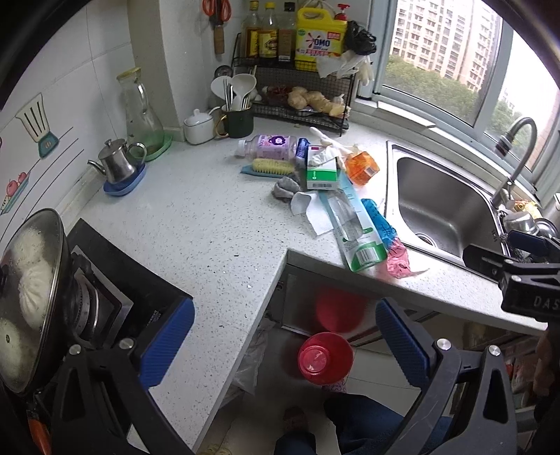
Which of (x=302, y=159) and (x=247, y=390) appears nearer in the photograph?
(x=302, y=159)

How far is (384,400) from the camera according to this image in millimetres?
747

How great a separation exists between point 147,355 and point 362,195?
17.26 inches

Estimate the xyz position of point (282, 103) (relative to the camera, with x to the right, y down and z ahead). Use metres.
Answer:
(-0.003, -0.410, 0.575)

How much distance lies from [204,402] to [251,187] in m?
0.391

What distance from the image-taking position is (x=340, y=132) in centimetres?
56.2

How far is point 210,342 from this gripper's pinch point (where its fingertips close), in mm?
195

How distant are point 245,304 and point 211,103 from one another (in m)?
0.631

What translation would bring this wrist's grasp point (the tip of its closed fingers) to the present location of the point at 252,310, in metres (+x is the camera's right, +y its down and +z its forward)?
(-0.044, 0.071, 0.156)

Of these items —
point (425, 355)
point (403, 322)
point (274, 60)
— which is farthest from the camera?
point (274, 60)

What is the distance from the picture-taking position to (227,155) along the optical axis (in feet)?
1.632

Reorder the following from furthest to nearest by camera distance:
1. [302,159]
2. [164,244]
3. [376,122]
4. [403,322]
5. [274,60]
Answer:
[376,122] > [274,60] > [302,159] > [164,244] > [403,322]

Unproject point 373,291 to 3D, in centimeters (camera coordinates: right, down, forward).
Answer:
(16.0, 9.9, 35.0)

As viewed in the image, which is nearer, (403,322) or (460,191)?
(403,322)

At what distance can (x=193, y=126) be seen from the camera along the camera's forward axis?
47.9cm

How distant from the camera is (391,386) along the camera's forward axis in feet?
2.584

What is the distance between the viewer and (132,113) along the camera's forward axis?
379 mm

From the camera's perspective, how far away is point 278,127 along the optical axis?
0.587m

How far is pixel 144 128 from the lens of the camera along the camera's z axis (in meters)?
0.428

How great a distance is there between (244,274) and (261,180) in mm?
212

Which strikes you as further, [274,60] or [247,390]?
[247,390]

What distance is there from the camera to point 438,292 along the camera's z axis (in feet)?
0.979

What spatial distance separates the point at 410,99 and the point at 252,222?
0.731 meters

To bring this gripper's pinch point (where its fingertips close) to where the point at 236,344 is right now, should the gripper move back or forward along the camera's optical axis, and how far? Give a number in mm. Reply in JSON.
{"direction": "forward", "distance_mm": 127}

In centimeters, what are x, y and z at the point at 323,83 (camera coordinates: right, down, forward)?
(12.9, -50.0, 56.8)

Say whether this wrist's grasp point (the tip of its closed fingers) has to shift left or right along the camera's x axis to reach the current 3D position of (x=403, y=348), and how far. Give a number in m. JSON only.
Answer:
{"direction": "right", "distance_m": 0.052}

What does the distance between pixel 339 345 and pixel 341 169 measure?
70.5 cm
